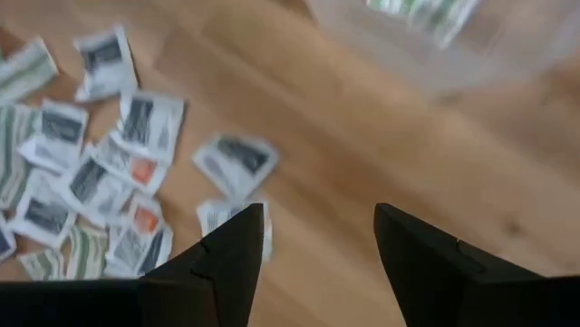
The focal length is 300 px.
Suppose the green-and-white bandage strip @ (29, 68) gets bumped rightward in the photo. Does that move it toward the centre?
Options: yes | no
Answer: yes
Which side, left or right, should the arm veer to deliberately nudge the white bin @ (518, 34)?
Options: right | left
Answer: right
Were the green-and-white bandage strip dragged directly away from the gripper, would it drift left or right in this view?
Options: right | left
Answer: left
